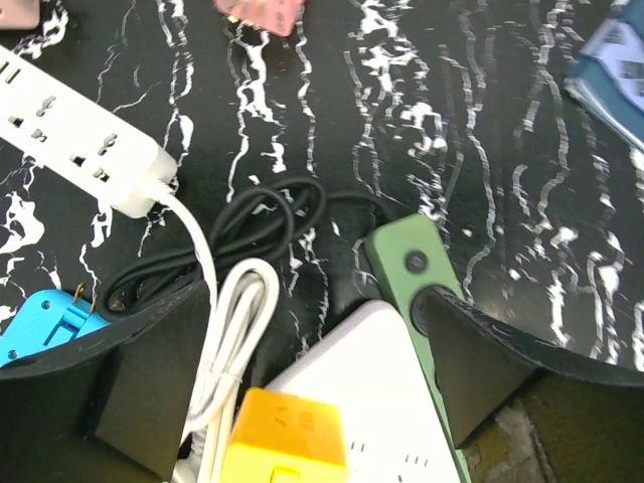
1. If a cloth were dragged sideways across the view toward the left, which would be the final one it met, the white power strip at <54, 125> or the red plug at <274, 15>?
the white power strip
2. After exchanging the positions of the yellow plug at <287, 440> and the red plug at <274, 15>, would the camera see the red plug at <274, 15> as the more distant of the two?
no
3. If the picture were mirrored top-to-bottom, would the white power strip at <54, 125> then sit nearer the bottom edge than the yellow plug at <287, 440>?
yes
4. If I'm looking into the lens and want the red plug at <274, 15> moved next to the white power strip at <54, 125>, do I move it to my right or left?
right
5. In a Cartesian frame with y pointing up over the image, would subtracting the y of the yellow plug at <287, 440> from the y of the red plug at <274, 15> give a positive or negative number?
positive
